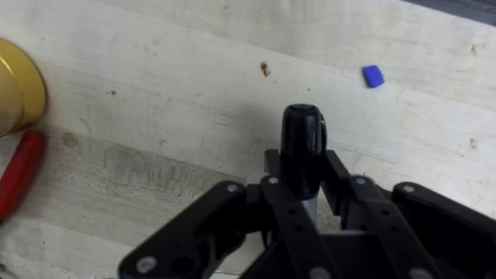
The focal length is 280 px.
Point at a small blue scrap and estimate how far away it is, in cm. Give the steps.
Position in the image: (372, 74)
Edges: (369, 66), (377, 86)
Size in pixels = √((377 - 369)² + (86 - 66)²) = 22 px
Real size ≈ 1.4 cm
Distance = focal length · real size / size in pixels = 280 · 1.4 / 22 = 17.8 cm
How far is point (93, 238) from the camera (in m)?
0.243
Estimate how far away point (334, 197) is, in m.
0.148
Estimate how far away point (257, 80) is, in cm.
18.2
